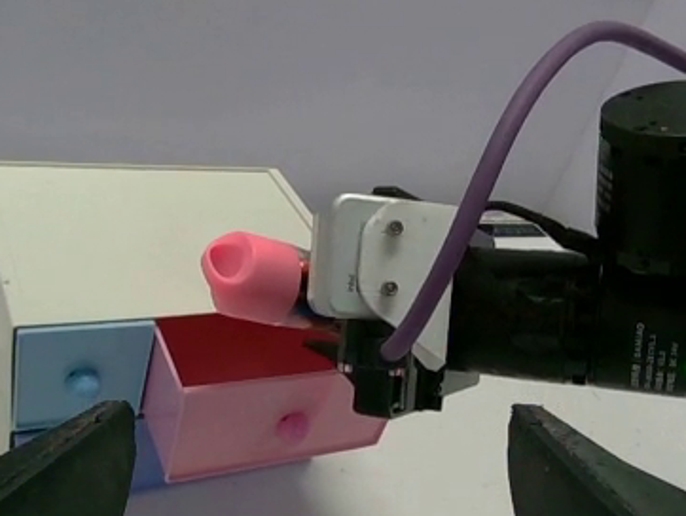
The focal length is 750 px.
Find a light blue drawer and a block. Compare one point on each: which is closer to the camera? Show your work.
Light blue drawer: at (71, 378), depth ≈ 42.0 cm
Block: at (252, 274), depth ≈ 34.4 cm
Compare the depths: 34.4 < 42.0
Answer: block
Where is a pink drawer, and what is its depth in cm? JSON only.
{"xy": [249, 410], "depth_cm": 42.3}
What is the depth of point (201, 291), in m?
0.457
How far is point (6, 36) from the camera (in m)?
0.642
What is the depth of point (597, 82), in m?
1.000
